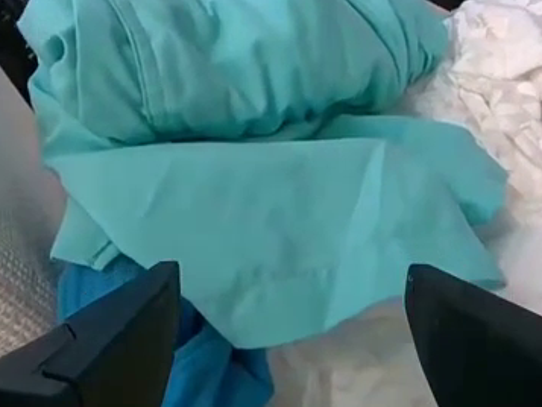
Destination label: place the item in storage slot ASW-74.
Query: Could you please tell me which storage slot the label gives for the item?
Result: The label gives storage slot ASW-74.
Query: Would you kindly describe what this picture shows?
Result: Two black gripper fingers are in front of a crumpled teal cloth, with blue fabric beneath it and rumpled white material to the right.
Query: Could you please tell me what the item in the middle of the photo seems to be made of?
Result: Woven fabric
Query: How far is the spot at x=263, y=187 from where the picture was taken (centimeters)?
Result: 20
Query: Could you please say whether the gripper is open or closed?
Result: It is open.
